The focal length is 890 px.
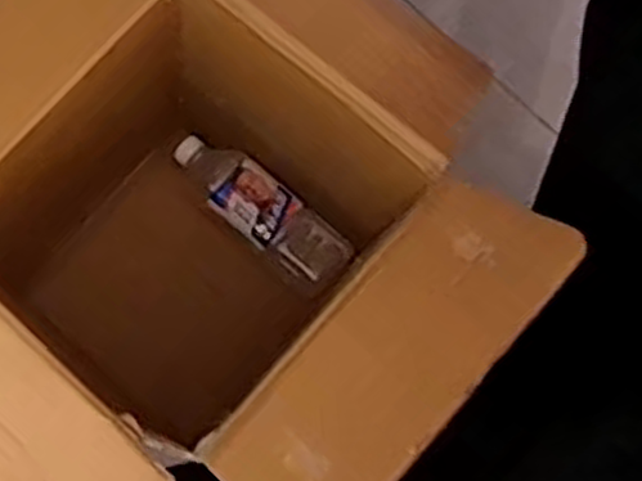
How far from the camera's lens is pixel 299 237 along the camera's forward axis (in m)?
0.873

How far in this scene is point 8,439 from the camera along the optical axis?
0.573 meters

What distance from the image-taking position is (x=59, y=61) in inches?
24.54

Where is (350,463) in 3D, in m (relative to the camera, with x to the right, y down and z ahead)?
(0.015, 0.123, 0.507)

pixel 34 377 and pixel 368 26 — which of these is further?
pixel 368 26

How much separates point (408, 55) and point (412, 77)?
2.0 cm

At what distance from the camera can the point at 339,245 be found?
878 mm

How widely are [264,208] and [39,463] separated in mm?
369

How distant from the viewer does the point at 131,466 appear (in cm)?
54.8

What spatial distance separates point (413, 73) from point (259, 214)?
27.0 centimetres

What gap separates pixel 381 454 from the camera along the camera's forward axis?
50.4 centimetres

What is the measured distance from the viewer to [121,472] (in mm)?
550

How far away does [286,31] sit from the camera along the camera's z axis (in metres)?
0.625

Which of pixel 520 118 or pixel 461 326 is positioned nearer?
pixel 461 326

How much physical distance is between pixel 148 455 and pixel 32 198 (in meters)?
0.405

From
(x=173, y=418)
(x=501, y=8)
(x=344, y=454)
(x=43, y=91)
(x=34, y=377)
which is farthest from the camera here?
(x=501, y=8)

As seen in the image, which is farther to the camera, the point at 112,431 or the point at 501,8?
the point at 501,8

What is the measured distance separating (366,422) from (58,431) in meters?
0.199

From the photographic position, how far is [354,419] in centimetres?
52.0

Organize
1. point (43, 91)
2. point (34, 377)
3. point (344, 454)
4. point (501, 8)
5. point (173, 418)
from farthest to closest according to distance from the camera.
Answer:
point (501, 8) > point (173, 418) > point (43, 91) > point (34, 377) > point (344, 454)

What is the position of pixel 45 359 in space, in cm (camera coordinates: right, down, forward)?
(-17.7, 7.8, 55.9)

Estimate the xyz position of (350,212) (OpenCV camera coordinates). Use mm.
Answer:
(25, -25, 807)

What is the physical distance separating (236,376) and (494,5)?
52.1 centimetres
